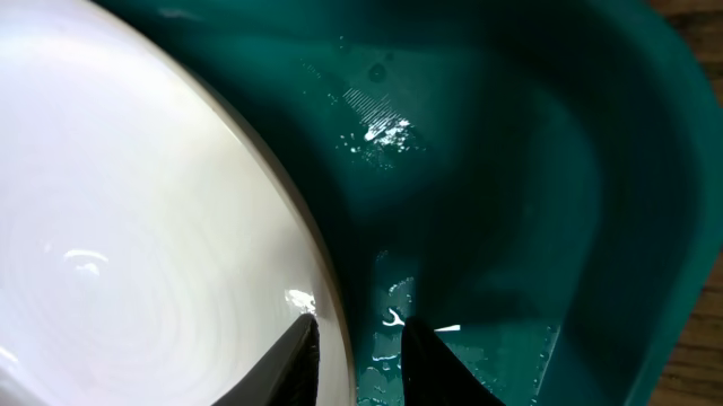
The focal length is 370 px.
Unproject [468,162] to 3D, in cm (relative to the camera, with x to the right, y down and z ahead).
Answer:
(2.5, -0.9, 8.2)

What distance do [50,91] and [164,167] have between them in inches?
1.47

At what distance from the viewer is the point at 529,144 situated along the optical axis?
7.8 centimetres

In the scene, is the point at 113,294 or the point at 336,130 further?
the point at 113,294

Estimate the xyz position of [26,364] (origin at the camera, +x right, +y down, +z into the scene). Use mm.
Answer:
(-122, 60, 134)

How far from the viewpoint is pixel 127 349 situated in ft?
0.39

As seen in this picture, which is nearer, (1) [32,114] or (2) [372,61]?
(2) [372,61]

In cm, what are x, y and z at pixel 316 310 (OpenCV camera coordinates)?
(-1.1, 2.9, 9.9)

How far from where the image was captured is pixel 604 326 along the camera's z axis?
0.08 meters

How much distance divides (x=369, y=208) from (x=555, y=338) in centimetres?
5.6

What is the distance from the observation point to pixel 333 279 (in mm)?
97

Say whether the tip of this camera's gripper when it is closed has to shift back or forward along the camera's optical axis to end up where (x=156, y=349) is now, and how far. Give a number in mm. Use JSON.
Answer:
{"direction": "forward", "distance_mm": 22}

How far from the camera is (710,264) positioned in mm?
65

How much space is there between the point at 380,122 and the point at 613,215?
0.05 m

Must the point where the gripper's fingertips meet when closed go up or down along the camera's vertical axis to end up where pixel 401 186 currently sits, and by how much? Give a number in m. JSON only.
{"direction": "up", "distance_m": 0.038}

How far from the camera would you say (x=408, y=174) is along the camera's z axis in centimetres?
8.7

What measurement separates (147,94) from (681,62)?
10.9 cm

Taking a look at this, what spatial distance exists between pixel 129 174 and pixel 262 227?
1.58 inches

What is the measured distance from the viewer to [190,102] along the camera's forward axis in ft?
0.29

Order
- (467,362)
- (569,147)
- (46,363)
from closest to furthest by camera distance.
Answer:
(569,147) < (467,362) < (46,363)

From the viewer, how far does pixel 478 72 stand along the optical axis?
7.6cm

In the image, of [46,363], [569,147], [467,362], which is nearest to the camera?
[569,147]

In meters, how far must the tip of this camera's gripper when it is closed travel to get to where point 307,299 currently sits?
0.02

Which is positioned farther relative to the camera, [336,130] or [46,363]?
[46,363]

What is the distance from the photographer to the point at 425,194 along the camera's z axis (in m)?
0.09

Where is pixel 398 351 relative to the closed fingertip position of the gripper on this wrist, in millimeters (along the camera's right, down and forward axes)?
(11, 7, 8)
